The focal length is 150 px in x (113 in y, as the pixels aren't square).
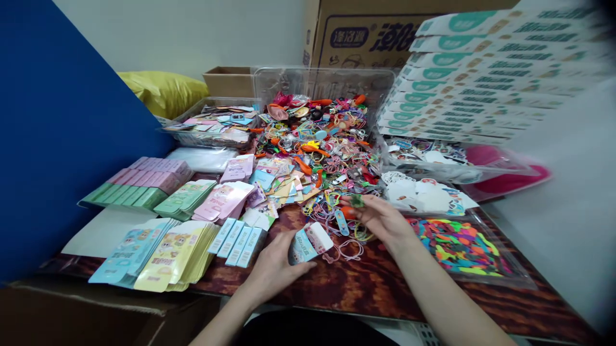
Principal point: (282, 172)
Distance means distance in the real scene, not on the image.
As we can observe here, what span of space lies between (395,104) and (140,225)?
0.818 meters

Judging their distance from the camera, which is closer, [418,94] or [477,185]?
[418,94]

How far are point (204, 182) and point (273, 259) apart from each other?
0.328m

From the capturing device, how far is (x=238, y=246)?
313 millimetres

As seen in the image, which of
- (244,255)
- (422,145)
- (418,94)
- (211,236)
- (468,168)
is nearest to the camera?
(244,255)

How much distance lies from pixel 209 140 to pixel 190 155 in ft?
0.357

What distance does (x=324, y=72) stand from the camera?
1.816 ft

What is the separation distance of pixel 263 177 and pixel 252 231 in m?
0.204

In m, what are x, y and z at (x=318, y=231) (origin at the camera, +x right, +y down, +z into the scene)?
(0.073, 0.160, 0.308)

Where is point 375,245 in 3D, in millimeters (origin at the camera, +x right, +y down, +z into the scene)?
(228, 240, 370)

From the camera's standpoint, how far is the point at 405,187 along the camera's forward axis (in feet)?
1.392

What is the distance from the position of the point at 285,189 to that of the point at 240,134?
358mm

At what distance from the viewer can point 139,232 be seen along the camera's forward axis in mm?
351

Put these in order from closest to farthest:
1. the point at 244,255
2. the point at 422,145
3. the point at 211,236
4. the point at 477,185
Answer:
the point at 244,255 → the point at 211,236 → the point at 422,145 → the point at 477,185

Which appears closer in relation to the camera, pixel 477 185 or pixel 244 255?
pixel 244 255

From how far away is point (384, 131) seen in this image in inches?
20.30

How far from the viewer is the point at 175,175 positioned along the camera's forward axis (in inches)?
17.94

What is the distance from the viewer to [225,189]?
1.410 feet

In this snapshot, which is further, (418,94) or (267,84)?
(267,84)

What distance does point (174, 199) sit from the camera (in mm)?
403

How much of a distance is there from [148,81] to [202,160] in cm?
56.8

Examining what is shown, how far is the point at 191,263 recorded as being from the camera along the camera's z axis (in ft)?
0.963

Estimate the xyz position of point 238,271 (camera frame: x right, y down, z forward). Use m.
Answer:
(-0.097, 0.294, 0.336)
